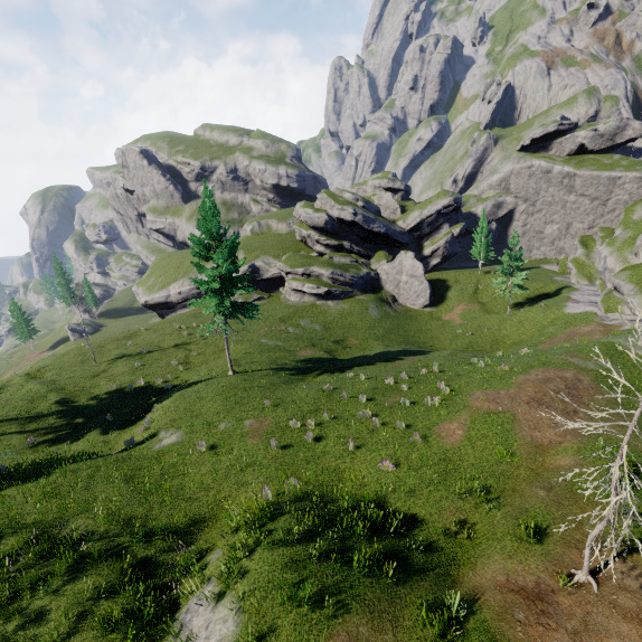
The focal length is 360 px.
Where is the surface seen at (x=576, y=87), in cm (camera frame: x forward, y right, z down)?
(7348, 5420, -4940)

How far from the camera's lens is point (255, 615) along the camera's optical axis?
32.4ft

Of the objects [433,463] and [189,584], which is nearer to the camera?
[189,584]

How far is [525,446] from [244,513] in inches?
524

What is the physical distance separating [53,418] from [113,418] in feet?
17.2

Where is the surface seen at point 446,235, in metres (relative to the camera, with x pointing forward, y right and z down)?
(60.31, 21.62, -14.66)

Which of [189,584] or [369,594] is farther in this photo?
[189,584]

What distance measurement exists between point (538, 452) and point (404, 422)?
266 inches

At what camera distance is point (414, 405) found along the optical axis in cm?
2241

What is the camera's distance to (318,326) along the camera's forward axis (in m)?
45.9

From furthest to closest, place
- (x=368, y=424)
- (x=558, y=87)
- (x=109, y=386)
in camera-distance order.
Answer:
(x=558, y=87)
(x=109, y=386)
(x=368, y=424)

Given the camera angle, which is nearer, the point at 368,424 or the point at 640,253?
the point at 368,424

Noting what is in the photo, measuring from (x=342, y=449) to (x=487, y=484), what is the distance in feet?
22.9

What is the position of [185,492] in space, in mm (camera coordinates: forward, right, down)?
(17453, -6473, 8219)

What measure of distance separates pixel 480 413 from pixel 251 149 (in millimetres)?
75234

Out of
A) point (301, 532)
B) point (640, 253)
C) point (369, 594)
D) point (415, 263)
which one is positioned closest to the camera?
point (369, 594)

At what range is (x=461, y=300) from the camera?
177 ft

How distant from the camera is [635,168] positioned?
5315cm

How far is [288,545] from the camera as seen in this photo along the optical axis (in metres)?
12.2

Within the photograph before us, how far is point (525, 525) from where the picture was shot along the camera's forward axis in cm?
1226

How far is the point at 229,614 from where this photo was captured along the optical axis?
1016 cm

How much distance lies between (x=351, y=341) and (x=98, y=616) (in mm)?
33544

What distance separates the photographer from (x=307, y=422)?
21353 millimetres
